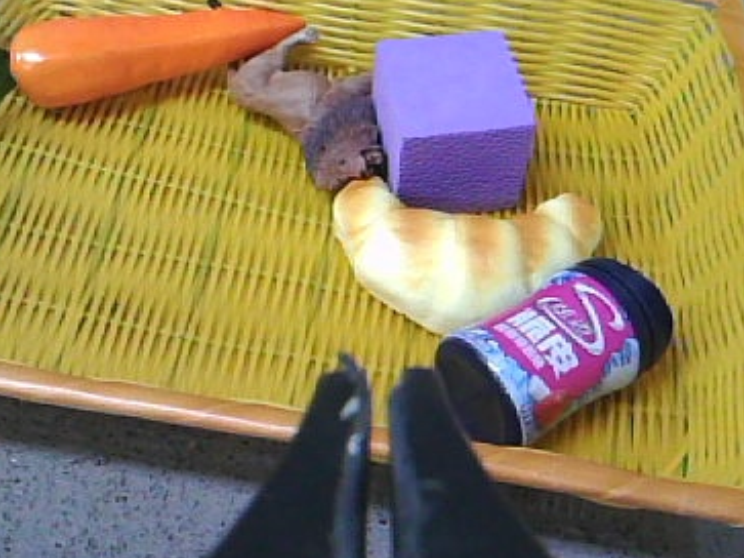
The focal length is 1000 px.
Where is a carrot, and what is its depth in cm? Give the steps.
Position in the image: (68, 58)
Edge pixels: (10, 68), (289, 33)
Apparent size = √((289 - 10)² + (68 - 33)²) = 281 px
Real size ≈ 13.2 cm
Depth = focal length · real size / apparent size = 1000 · 13.2 / 281 = 47.0 cm
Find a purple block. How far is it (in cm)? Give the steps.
Position in the image: (456, 109)
Edge pixels: (381, 130), (534, 117)
Apparent size = √((534 - 381)² + (130 - 117)²) = 154 px
Real size ≈ 6.7 cm
Depth = focal length · real size / apparent size = 1000 · 6.7 / 154 = 43.5 cm
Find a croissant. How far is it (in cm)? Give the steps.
Position in the image: (441, 267)
Edge pixels: (347, 251), (564, 268)
Apparent size = √((564 - 347)² + (268 - 251)²) = 218 px
Real size ≈ 8.9 cm
Depth = focal length · real size / apparent size = 1000 · 8.9 / 218 = 40.8 cm
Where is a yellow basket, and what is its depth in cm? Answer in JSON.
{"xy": [128, 253], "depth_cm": 43.2}
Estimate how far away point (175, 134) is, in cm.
48.4
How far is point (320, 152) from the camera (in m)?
0.450
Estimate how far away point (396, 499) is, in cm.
8.5
